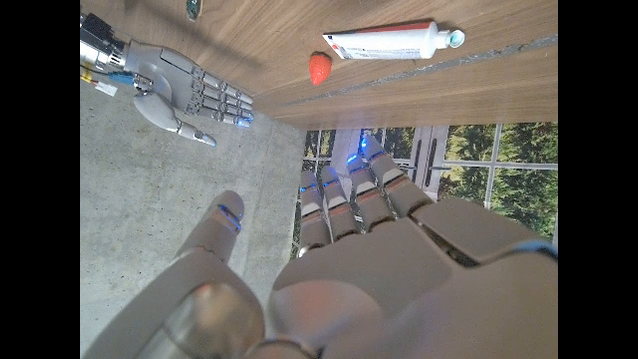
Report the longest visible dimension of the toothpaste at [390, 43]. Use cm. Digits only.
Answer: 18.5
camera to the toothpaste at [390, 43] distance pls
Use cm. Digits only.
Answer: 29.4
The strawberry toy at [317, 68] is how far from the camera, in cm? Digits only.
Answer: 39.8
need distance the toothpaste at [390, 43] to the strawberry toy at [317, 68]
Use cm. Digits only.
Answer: 15.0
